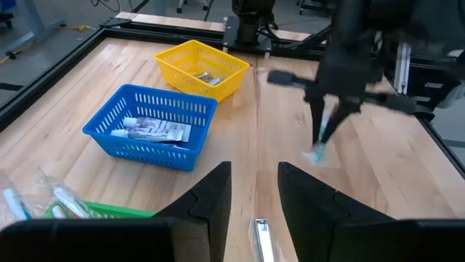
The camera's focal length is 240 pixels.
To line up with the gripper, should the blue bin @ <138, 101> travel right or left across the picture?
Right.
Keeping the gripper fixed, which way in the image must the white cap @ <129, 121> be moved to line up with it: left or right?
Right.
